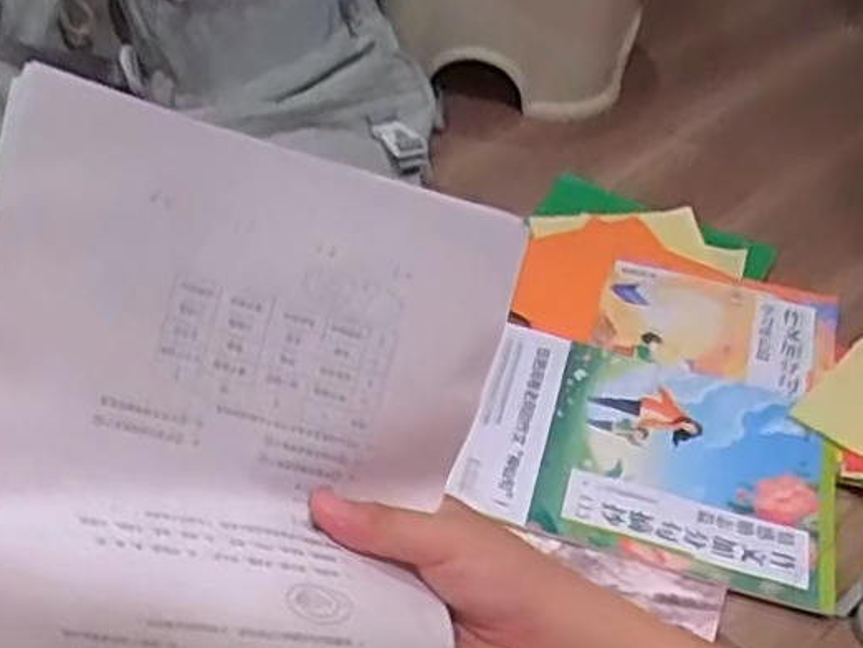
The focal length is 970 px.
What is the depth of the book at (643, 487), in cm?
67.7
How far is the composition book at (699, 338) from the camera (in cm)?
77.2
